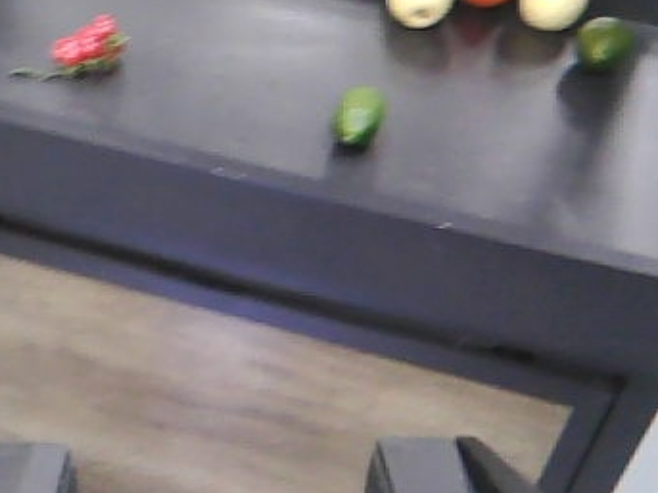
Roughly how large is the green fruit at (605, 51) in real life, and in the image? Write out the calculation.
Physical span ≈ 6.7 cm
Edges: (605, 18), (605, 70)
Span in pixels = 70 - 18 = 52 px
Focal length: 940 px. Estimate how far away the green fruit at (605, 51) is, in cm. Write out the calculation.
Depth = focal length × physical span / span in pixels = 940 × 6.7 / 52 = 121.1 cm
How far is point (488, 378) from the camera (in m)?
0.945
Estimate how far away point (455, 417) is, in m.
0.987
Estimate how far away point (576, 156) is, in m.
1.014
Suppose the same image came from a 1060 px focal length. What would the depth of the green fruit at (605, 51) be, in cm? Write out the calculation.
Depth = focal length × physical span / span in pixels = 1060 × 6.7 / 52 = 136.6 cm
